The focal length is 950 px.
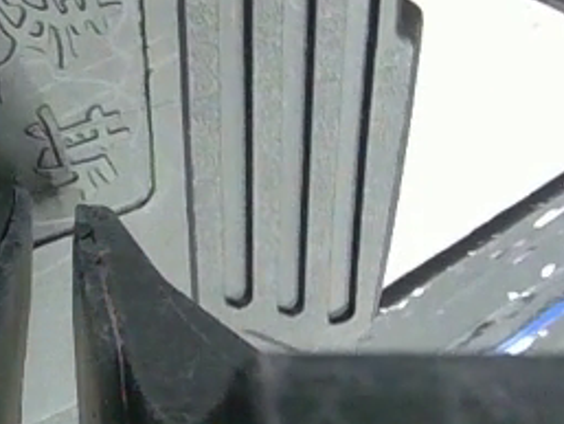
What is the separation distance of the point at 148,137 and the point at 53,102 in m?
0.019

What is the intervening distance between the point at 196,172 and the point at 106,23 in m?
0.035

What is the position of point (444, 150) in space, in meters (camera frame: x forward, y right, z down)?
(0.317, 0.049, -0.020)

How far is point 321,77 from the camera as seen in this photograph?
16.1 cm

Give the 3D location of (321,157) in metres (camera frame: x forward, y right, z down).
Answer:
(0.170, 0.006, -0.010)

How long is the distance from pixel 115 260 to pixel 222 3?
0.053m

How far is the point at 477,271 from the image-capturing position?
366 millimetres

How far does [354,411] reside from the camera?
0.118 ft

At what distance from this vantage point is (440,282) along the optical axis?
1.169 ft

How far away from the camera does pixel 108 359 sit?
0.083m

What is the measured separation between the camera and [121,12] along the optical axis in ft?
0.442

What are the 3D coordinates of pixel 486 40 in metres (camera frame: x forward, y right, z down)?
(0.300, 0.059, -0.052)

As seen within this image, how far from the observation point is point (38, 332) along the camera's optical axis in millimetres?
162

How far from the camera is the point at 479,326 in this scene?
38.8 cm

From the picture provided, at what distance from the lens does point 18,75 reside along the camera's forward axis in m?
0.131

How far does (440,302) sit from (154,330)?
284 mm

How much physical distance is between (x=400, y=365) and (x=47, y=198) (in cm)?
11.8
